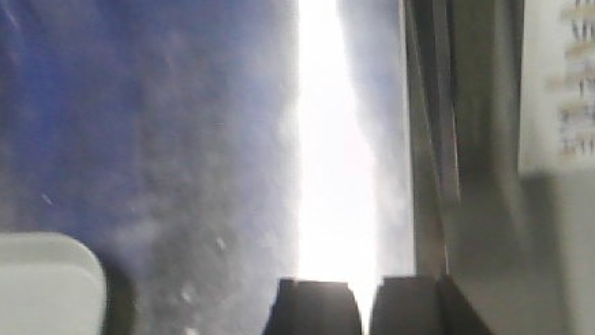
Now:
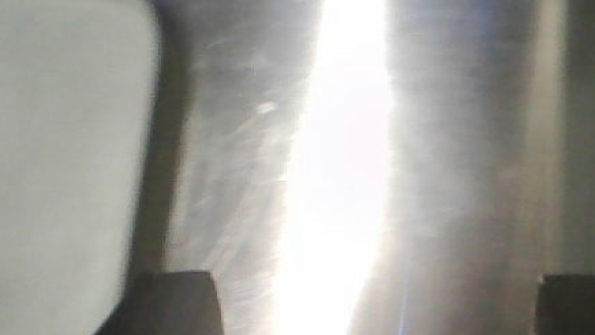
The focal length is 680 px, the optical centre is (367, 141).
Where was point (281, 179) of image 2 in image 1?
out of view
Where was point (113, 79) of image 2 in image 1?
[73, 325]
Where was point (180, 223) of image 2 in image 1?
out of view
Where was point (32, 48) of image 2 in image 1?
[12, 306]
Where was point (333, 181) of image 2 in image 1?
out of view
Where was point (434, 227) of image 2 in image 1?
out of view
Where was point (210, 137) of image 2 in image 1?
out of view
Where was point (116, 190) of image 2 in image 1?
out of view
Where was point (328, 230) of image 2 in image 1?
out of view
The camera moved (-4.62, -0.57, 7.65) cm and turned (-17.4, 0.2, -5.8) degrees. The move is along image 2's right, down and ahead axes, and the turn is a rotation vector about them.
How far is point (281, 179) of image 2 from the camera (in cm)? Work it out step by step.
Match in image 1: out of view, so can't triangulate
Depth: about 22.3 cm
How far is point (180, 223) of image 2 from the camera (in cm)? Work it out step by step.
Match in image 1: out of view, so can't triangulate
Depth: about 22.5 cm
